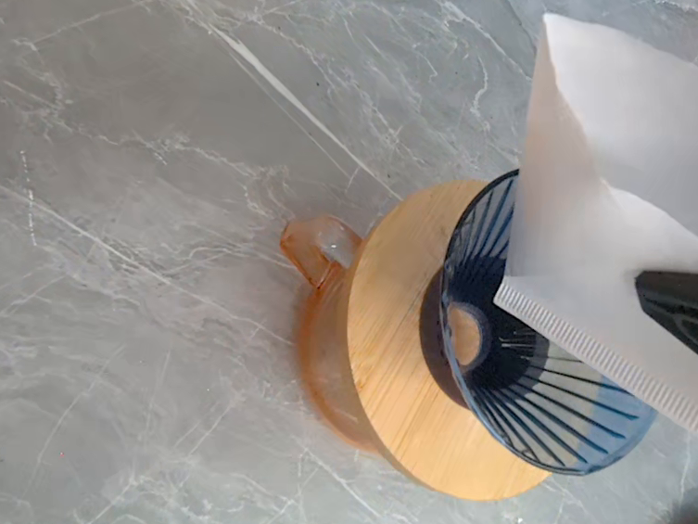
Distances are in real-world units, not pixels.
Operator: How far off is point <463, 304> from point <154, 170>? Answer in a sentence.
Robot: Point <463, 304> lies at a distance from point <154, 170> of about 16.4 cm.
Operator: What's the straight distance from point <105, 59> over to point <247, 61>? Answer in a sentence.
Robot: The 3D distance between point <105, 59> and point <247, 61> comes to 6.8 cm.
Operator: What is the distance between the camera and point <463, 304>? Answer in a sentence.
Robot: Point <463, 304> is at a depth of 25.0 cm.
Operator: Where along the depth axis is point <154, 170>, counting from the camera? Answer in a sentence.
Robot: The photo places point <154, 170> at a depth of 31.8 cm.
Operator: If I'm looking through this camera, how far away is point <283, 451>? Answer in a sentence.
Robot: Relative to the camera, point <283, 451> sits at a depth of 31.2 cm.
